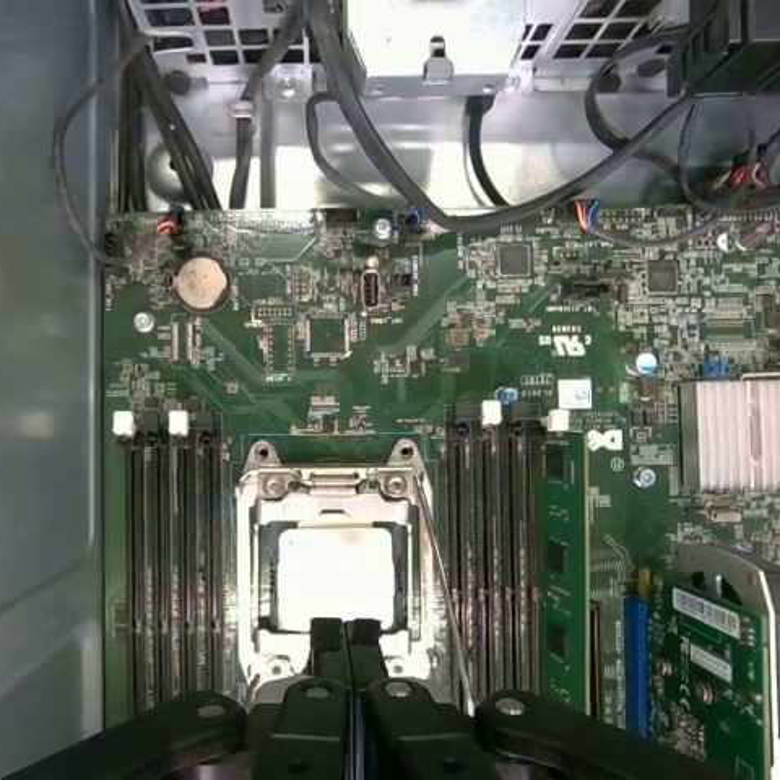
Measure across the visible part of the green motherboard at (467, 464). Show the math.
True size: about 17.4 cm
Endpoints: (467, 685), (468, 235)
Size in pixels = sqrt((468 - 467)^2 + (685 - 235)^2) = 450 px
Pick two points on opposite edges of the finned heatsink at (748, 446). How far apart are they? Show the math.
True size: about 4.2 cm
Endpoints: (745, 379), (750, 491)
Size in pixels = sqrt((750 - 745)^2 + (491 - 379)^2) = 112 px
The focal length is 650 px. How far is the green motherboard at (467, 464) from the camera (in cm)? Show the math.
Distance = focal length * true size / size in pixels = 650 * 17.4 / 450 = 25.1 cm
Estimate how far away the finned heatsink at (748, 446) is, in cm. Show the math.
Distance = focal length * true size / size in pixels = 650 * 4.2 / 112 = 24.4 cm
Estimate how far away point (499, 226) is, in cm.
24.8
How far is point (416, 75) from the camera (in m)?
0.174
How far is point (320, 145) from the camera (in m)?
0.269
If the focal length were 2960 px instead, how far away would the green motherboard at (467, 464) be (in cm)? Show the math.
Distance = focal length * true size / size in pixels = 2960 * 17.4 / 450 = 114.5 cm
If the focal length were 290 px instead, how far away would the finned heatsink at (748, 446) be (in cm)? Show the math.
Distance = focal length * true size / size in pixels = 290 * 4.2 / 112 = 10.9 cm
